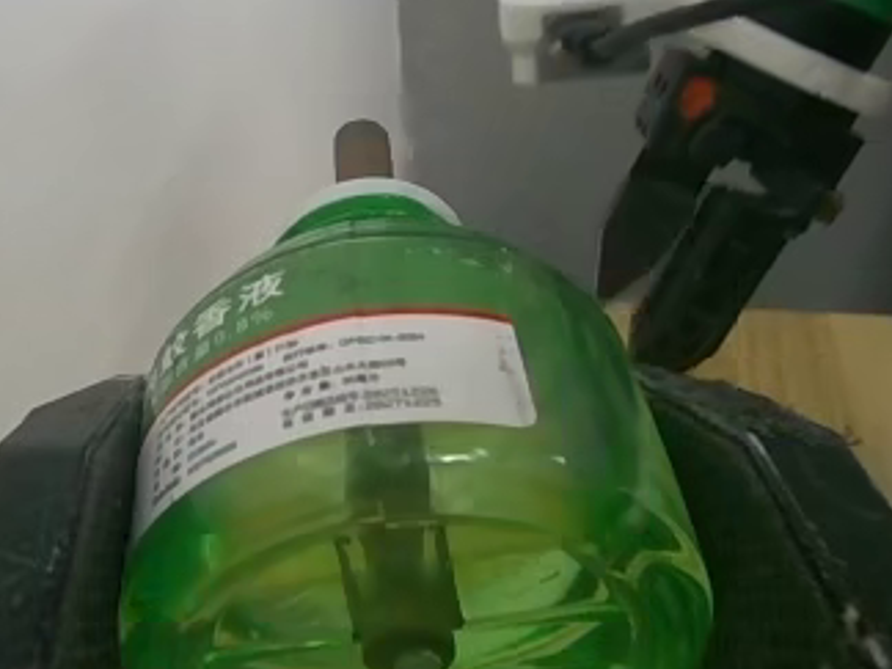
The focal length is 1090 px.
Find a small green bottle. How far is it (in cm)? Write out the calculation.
Pixel: (417, 582)
Edge pixels: (143, 460), (688, 532)
Apparent span = sqrt((688 - 143)^2 + (532 - 460)^2) = 550 px
Physical span ≈ 3.8 cm
Distance from the camera = focal length * physical span / apparent span = 1090 * 3.8 / 550 = 7.5 cm
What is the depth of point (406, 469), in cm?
6.9
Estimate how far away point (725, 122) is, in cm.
30.3
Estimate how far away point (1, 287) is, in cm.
41.7
